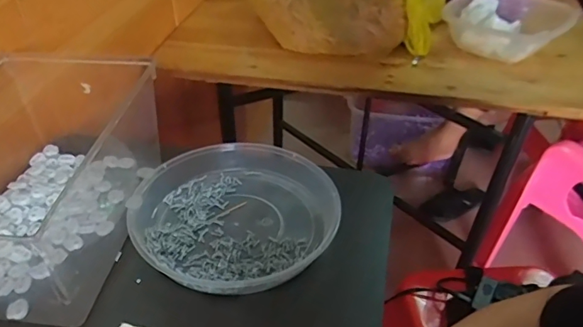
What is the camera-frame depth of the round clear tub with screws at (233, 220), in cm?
53.4
